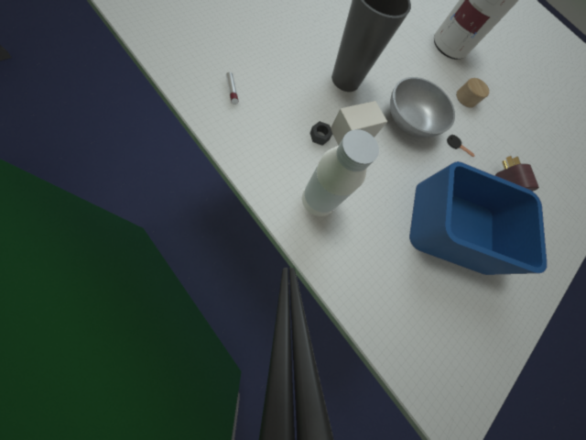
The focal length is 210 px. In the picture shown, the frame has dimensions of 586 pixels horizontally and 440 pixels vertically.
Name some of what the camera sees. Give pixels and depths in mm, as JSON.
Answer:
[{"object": "cup", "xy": [366, 38], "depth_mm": 251}, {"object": "bottle", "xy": [340, 172], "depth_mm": 176}, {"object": "battery", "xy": [232, 88], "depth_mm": 279}, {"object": "bin", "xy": [479, 222], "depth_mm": 299}, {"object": "bowl", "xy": [421, 107], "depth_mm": 339}, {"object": "block", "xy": [358, 119], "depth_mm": 266}]

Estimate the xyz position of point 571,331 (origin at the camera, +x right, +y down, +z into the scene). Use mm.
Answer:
(1804, 720, 1367)

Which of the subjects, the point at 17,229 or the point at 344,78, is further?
the point at 17,229

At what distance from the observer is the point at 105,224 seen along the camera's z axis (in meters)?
0.732

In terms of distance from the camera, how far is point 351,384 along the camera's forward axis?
1.057 meters

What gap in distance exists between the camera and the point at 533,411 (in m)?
1.181

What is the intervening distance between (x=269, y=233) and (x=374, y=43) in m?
0.260

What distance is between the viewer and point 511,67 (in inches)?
16.72

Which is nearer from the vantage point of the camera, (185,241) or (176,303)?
(176,303)

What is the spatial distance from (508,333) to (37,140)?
75.26 inches

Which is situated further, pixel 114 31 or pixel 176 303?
pixel 176 303

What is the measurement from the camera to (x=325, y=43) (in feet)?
1.145

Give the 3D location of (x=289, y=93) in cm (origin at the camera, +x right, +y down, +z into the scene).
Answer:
(-0.5, -18.3, 30.7)

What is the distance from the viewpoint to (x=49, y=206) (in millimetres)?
520

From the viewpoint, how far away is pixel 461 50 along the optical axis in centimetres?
38.0

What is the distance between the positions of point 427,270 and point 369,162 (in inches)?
7.42

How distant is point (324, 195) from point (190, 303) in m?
1.009

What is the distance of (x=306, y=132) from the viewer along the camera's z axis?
0.961ft
